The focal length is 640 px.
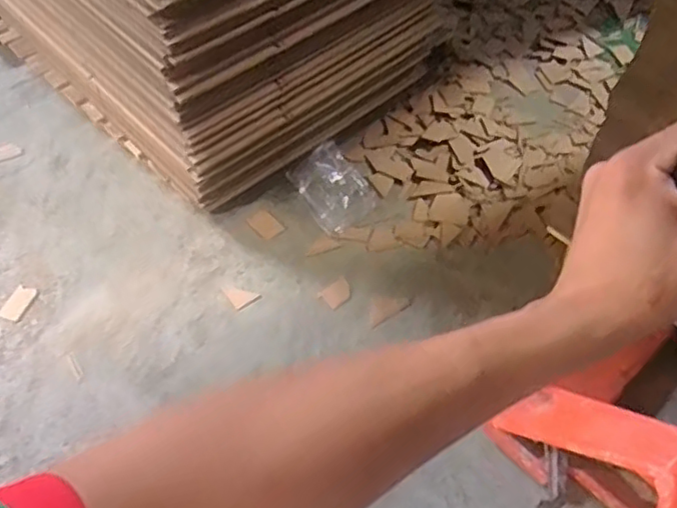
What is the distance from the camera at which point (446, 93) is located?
7.007 feet

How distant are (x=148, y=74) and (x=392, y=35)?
70.8 centimetres

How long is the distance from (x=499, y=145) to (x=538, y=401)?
941 millimetres

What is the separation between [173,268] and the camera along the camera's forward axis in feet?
5.870

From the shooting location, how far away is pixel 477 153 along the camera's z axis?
6.521ft

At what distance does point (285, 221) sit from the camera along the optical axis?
1884 millimetres

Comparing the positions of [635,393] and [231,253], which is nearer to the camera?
[635,393]

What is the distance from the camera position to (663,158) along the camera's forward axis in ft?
0.983

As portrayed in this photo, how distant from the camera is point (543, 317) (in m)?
0.306

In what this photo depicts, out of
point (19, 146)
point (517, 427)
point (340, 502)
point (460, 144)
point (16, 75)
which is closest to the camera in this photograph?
point (340, 502)

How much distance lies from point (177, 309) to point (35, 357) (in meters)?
0.380

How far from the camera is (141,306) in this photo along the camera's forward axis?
68.33 inches

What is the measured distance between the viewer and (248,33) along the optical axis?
1415mm

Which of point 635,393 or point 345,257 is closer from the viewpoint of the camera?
point 635,393

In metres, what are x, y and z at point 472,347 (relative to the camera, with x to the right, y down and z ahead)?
(0.063, 0.044, 0.301)

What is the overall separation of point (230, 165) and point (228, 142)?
73 millimetres

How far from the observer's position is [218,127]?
1.579 meters

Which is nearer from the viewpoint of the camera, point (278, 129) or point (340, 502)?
point (340, 502)

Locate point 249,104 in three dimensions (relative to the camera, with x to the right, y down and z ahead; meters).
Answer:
(-0.223, -0.376, 1.596)

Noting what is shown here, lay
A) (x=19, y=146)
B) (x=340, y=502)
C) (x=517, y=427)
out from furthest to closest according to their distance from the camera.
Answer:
1. (x=19, y=146)
2. (x=517, y=427)
3. (x=340, y=502)

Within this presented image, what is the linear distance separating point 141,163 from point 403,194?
842 millimetres

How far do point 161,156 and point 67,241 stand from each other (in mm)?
374

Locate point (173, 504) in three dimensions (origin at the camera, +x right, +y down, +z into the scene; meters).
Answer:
(-0.065, 0.098, 0.249)
